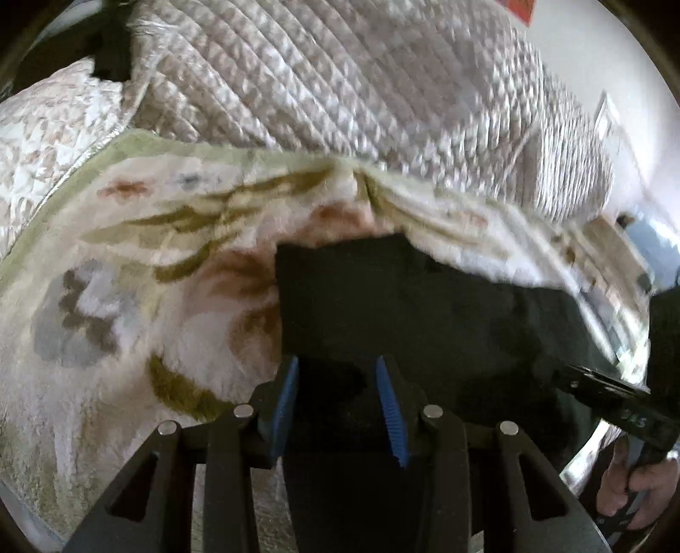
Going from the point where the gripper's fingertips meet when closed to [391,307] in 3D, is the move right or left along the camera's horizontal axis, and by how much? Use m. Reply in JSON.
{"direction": "right", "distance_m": 0.035}

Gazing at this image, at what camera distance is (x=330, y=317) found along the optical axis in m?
0.146

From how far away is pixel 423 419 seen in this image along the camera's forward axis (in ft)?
0.237

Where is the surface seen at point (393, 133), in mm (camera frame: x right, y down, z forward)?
(103, -284, 400)

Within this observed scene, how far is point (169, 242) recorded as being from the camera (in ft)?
0.587

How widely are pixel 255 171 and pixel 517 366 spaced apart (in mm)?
342

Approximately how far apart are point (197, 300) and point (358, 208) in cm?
18.5

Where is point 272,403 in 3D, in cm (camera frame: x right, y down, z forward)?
(-2.2, 3.8, 8.2)

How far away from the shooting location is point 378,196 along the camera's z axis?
0.319m

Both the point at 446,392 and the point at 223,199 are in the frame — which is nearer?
the point at 446,392

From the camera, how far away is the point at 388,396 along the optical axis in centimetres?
9.5

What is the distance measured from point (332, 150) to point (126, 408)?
1.458 ft

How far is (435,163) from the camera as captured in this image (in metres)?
0.458

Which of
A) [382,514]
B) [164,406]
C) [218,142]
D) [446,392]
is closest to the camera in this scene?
[382,514]

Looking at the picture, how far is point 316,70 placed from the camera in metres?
0.316

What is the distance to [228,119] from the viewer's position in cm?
32.7

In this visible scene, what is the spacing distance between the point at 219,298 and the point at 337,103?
0.385 meters

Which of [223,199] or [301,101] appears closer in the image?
[223,199]

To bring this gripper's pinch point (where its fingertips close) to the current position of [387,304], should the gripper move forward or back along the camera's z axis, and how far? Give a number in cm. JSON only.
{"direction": "forward", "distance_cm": 3.0}

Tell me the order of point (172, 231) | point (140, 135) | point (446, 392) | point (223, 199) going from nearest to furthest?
point (446, 392) < point (172, 231) < point (223, 199) < point (140, 135)

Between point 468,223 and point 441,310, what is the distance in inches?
10.27

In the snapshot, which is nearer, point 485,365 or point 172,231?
point 485,365

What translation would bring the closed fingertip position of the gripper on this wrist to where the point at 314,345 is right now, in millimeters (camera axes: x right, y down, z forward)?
(-11, -7, 3)

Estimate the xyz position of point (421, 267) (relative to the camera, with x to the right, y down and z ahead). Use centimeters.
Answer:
(6.7, -1.9, 19.5)

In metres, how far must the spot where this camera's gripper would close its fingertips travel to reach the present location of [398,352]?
0.037

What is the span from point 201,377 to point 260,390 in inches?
2.16

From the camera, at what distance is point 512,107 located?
33.9cm
